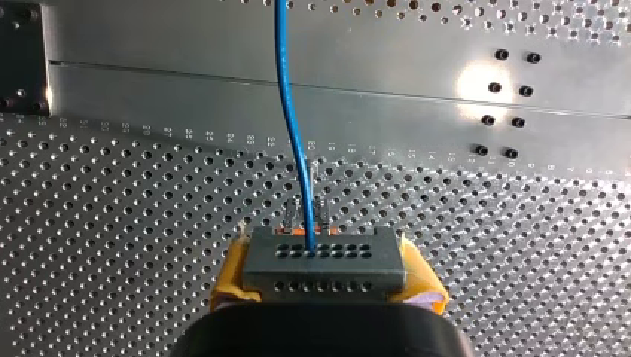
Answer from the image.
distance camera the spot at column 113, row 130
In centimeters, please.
43.4 centimeters
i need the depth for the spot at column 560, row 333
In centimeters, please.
50.9 centimeters
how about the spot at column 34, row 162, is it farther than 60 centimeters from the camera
no
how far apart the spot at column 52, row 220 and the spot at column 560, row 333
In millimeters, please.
565 millimeters
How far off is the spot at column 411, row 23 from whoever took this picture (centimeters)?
40.7 centimeters
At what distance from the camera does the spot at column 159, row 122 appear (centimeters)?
43.2 centimeters
